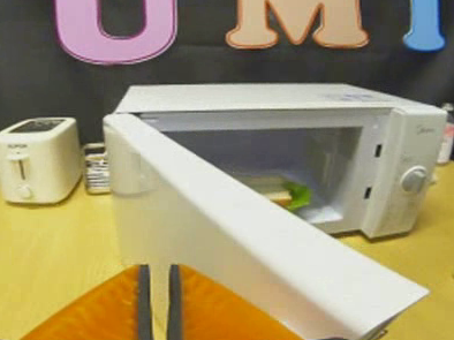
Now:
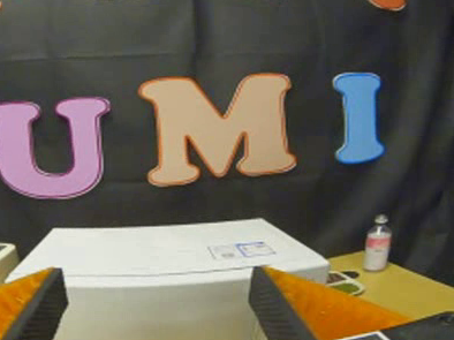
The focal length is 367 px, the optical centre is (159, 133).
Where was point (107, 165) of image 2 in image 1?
[182, 26]
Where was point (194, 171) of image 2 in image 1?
[272, 35]
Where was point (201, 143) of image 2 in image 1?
[280, 9]
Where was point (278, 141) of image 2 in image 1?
[352, 17]
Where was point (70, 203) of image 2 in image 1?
[138, 68]
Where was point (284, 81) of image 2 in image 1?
out of view
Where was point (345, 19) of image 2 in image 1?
out of view
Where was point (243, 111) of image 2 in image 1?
out of view
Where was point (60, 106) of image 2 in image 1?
out of view
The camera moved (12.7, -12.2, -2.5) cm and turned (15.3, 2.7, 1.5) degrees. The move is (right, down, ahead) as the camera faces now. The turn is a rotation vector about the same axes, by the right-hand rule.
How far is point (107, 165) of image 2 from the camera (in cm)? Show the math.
Match in image 1: (182, 26)
Lens distortion: too large to triangulate
Estimated depth ≈ 83.6 cm
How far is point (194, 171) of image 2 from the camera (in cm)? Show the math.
Match in image 1: (272, 35)
Lens distortion: too large to triangulate
Estimated depth ≈ 83.5 cm
